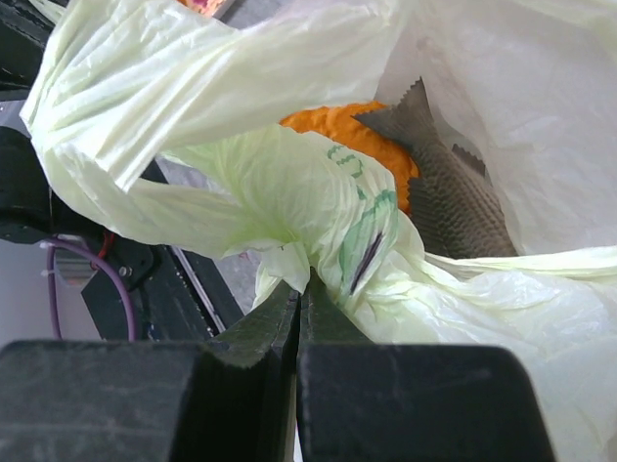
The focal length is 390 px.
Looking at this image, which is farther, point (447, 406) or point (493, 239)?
point (493, 239)

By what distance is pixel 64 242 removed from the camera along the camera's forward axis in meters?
0.38

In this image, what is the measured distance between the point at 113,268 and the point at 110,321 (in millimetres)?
57

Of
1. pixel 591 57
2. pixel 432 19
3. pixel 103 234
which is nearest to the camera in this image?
pixel 591 57

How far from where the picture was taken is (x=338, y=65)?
106 mm

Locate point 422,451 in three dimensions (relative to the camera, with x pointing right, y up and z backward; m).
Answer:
(0.009, -0.017, -0.028)

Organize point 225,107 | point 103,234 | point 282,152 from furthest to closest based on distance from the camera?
point 103,234, point 282,152, point 225,107

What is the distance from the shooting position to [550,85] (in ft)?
0.84

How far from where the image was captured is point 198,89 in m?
0.09

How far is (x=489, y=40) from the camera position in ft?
0.90

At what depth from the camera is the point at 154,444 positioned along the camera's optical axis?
0.096ft

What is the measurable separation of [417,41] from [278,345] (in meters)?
0.29

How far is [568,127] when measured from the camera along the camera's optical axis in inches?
9.92

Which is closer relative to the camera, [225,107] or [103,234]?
[225,107]

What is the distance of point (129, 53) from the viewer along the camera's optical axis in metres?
0.10

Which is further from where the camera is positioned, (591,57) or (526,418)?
(591,57)

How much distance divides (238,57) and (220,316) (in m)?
0.30

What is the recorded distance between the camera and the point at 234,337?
0.267 feet

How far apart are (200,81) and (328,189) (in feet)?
0.16

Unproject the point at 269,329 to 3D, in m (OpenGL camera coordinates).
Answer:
(-0.009, -0.022, -0.087)

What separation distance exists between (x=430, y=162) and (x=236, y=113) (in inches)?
7.76

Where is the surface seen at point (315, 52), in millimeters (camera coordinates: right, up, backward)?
(2, 47, -100)

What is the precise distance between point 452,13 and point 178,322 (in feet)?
1.17
